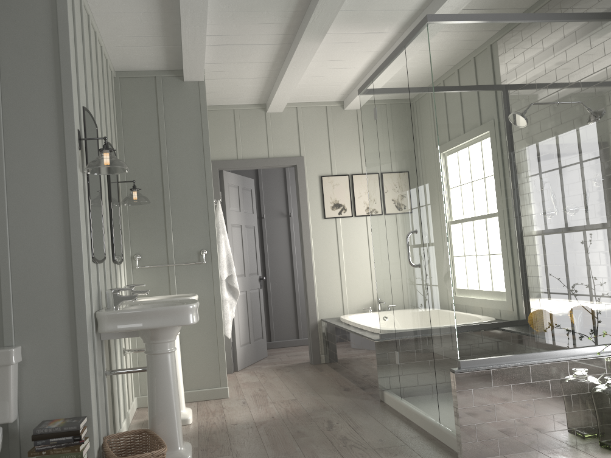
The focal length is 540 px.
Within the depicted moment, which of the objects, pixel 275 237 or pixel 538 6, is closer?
pixel 538 6

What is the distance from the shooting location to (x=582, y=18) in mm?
3163

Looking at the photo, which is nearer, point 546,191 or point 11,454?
point 11,454

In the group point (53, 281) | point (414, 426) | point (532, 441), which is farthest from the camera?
point (414, 426)

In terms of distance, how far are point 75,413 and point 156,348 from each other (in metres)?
0.56

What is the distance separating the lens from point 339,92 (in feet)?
18.4

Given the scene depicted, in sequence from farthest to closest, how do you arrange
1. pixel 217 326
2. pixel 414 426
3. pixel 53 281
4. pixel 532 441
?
1. pixel 217 326
2. pixel 414 426
3. pixel 532 441
4. pixel 53 281

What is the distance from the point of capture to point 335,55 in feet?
15.0

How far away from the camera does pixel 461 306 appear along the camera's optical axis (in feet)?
9.52

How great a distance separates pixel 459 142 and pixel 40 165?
2183 mm

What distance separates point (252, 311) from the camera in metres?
5.99

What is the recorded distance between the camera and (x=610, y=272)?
3.10m

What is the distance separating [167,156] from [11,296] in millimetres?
2177

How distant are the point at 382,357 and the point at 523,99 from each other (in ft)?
6.67

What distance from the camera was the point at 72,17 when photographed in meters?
2.83

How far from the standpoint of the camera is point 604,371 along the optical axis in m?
2.99

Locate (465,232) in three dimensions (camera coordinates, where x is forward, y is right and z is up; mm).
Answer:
(2939, 854, -17)

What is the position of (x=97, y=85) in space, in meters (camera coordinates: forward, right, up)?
(3.50, -1.38, 0.95)

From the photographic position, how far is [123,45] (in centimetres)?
394

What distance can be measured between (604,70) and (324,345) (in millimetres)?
3539

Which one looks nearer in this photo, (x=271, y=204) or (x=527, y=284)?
(x=527, y=284)

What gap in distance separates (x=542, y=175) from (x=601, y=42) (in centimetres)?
87

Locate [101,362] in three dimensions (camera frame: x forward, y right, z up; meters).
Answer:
(2.95, -1.14, -0.75)
